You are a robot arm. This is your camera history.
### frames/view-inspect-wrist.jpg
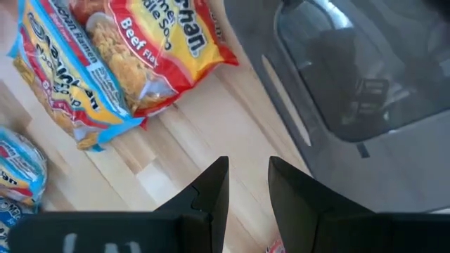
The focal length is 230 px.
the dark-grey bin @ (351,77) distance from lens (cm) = 16.4
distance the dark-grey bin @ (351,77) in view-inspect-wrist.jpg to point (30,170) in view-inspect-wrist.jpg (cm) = 37.3
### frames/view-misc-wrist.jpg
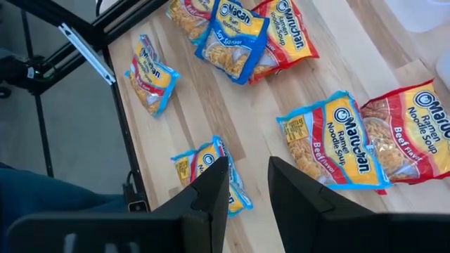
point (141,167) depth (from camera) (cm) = 48.7
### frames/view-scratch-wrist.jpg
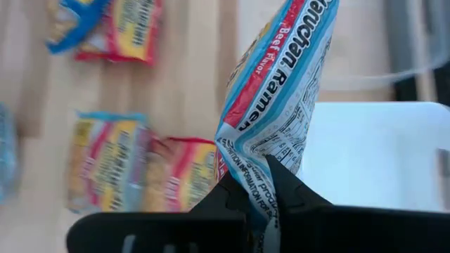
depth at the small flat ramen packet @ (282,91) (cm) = 9.1
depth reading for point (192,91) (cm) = 32.2
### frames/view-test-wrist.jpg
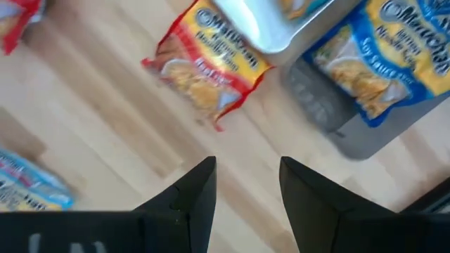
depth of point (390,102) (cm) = 26.1
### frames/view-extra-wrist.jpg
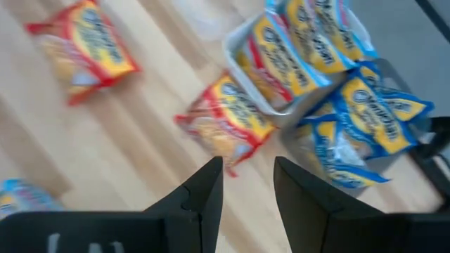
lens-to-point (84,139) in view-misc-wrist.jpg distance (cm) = 173.5
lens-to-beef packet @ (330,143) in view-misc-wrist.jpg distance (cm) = 31.8
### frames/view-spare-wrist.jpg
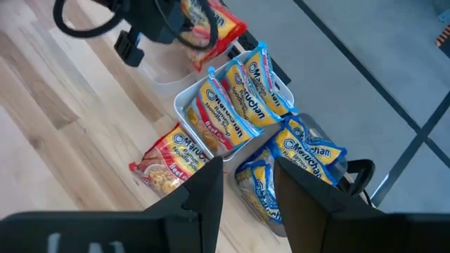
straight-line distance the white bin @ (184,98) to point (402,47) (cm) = 212.9
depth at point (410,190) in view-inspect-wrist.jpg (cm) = 16.9
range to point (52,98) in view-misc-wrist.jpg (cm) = 195.9
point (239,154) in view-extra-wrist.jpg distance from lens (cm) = 35.4
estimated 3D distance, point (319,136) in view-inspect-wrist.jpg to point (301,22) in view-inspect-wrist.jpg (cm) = 8.9
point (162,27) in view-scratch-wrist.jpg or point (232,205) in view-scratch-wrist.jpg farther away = point (162,27) in view-scratch-wrist.jpg
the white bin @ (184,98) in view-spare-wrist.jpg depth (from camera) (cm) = 39.5
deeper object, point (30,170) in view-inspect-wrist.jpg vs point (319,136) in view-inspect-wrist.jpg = point (30,170) in view-inspect-wrist.jpg
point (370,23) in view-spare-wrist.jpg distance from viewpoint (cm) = 180.6
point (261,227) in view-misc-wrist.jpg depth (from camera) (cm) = 38.3
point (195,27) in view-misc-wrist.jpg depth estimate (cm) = 44.1
